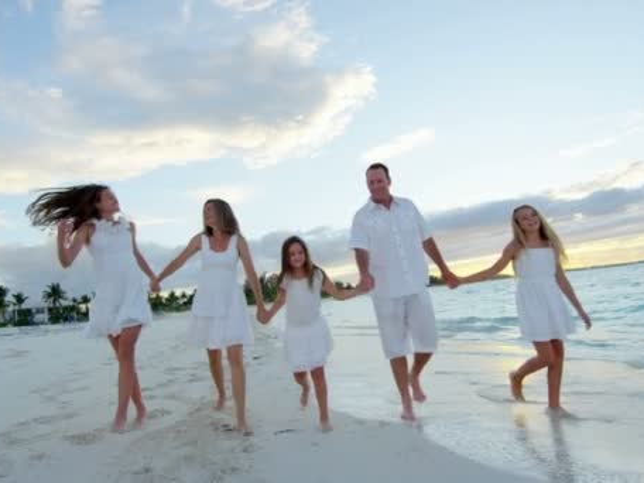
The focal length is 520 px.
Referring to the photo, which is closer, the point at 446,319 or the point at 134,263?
the point at 134,263

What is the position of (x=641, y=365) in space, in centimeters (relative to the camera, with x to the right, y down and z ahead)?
(477, 185, 803)

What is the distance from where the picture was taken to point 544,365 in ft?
16.5

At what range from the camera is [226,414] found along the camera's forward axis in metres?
5.16

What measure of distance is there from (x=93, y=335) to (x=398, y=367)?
9.45ft

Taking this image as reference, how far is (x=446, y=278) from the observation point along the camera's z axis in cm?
538

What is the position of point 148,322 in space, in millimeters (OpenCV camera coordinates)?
(-1658, 778, 4932)

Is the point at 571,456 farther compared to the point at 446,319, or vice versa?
the point at 446,319

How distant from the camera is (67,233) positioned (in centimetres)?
488

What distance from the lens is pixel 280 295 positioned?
16.0 feet

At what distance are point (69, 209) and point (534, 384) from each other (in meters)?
5.70

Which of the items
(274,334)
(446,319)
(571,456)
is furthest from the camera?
(446,319)

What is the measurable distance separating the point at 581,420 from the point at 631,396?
153 cm

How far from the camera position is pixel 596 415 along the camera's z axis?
486 centimetres

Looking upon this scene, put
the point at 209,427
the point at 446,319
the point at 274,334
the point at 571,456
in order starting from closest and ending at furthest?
1. the point at 571,456
2. the point at 209,427
3. the point at 274,334
4. the point at 446,319

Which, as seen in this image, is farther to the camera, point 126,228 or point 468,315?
point 468,315

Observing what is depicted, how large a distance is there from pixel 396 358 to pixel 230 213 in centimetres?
207

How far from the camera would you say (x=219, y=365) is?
5469 millimetres

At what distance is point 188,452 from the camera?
12.5ft

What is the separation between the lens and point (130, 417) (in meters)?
5.19

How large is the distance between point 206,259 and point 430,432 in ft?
8.28

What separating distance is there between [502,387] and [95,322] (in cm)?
470

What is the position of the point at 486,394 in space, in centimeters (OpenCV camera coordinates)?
(184, 172, 595)
